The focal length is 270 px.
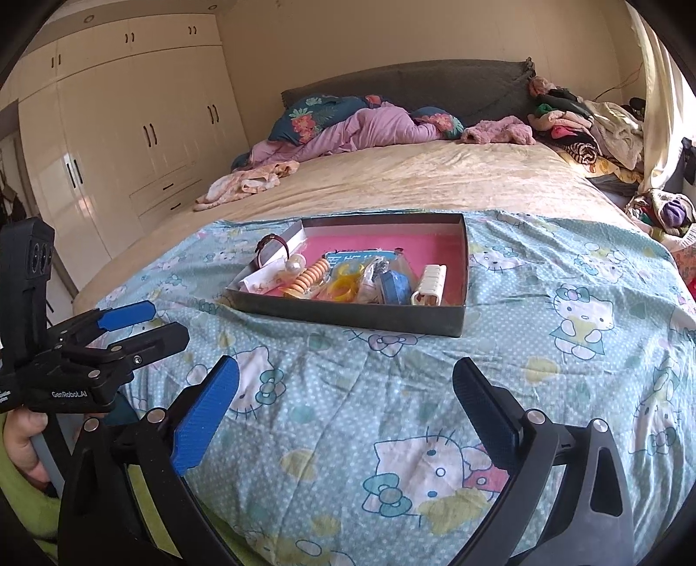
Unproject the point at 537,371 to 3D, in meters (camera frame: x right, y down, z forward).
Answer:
(0.169, 0.075, 0.183)

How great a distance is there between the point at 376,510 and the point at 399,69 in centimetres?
232.3

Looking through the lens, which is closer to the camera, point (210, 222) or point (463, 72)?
point (210, 222)

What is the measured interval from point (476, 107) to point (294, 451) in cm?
210.0

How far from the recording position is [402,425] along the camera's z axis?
19.4 centimetres

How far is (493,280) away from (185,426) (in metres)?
0.332

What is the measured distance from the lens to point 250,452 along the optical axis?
19.2 cm

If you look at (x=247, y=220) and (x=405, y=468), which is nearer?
(x=405, y=468)

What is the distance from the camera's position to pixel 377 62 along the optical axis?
1645 mm

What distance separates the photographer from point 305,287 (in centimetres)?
31.8

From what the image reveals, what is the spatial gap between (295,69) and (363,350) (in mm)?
2750

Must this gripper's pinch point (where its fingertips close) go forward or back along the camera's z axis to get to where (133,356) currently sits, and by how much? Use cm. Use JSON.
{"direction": "back", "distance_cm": 2.4}

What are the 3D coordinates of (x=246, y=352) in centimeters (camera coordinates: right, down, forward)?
(-11.5, 7.8, 29.1)

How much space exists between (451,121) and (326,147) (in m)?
0.756

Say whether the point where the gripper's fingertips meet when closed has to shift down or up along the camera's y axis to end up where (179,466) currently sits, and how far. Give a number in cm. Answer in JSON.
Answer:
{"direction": "down", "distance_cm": 1.7}

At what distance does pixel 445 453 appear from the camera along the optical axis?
162mm

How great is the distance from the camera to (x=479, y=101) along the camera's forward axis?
138.0cm

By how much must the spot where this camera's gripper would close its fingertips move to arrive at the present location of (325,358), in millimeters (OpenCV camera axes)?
(-21, 34, 129)

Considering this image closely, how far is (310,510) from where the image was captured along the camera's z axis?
0.483 feet

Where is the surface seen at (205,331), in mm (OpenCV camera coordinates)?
(-192, 62, 327)

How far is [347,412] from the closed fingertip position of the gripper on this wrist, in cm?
11.0

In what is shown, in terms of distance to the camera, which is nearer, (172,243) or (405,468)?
(405,468)

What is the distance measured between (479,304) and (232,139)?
3.063m

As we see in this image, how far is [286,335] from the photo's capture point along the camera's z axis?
0.956ft

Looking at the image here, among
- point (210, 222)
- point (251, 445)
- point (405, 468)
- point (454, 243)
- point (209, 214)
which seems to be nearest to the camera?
point (405, 468)

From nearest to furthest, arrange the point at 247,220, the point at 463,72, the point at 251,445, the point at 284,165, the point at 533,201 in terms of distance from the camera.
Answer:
the point at 251,445 < the point at 533,201 < the point at 247,220 < the point at 284,165 < the point at 463,72

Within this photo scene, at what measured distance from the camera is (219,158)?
2348 mm
